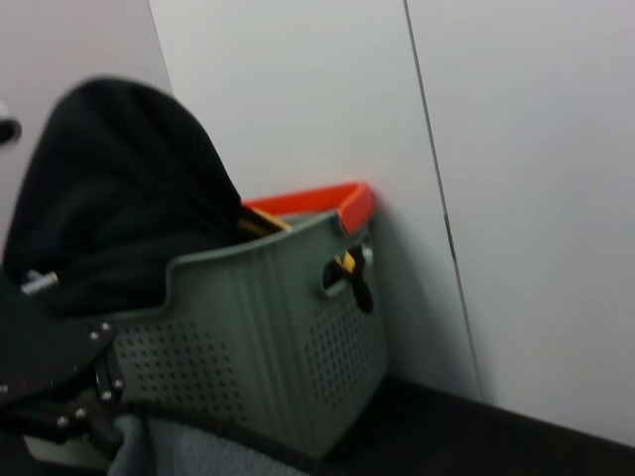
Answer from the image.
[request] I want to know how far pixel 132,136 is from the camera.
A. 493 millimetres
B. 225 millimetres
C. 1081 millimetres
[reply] A
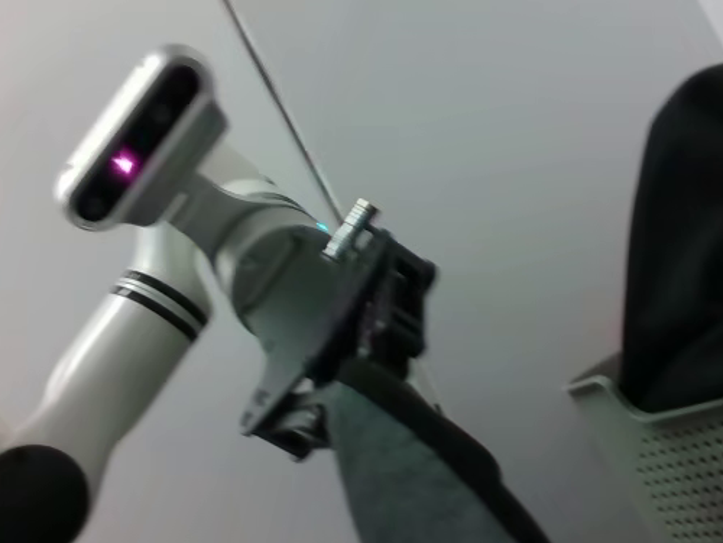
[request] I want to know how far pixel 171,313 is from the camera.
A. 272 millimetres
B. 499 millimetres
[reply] B
